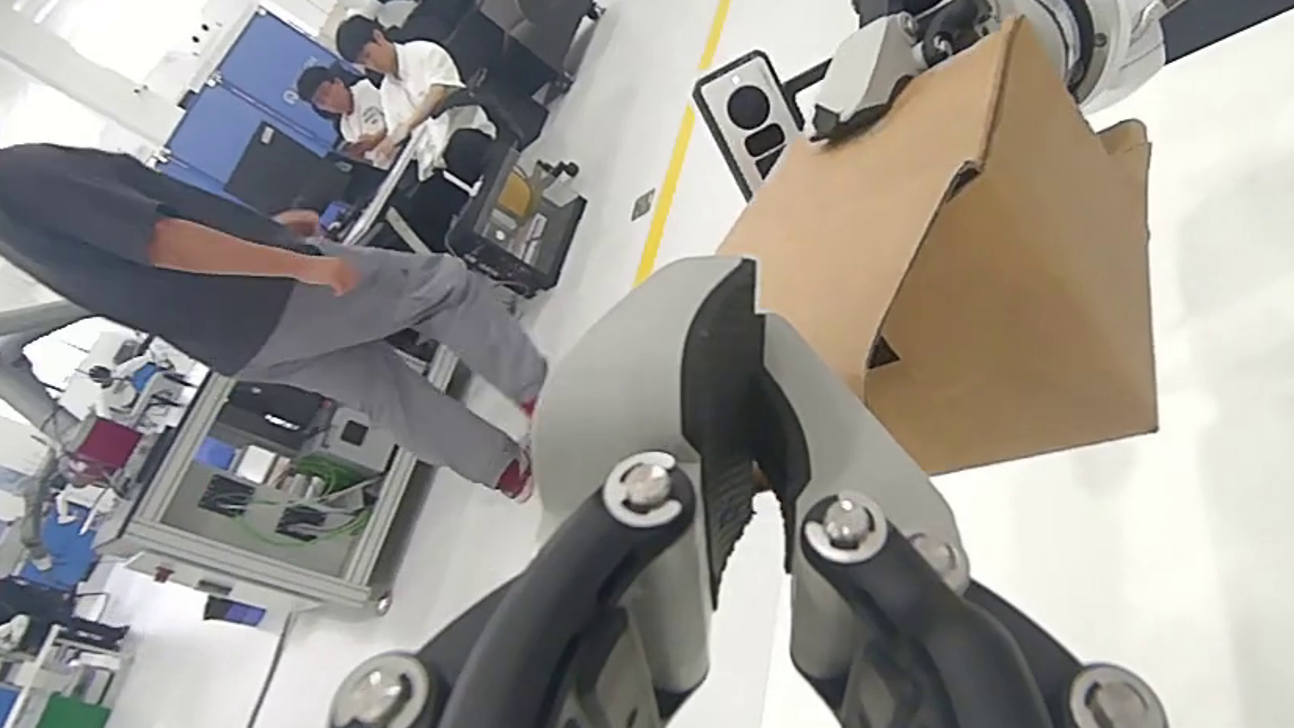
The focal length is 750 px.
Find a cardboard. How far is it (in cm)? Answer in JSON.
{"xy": [1010, 345], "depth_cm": 16.7}
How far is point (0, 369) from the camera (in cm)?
252.4
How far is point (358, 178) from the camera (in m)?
3.099
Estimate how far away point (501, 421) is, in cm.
286.0
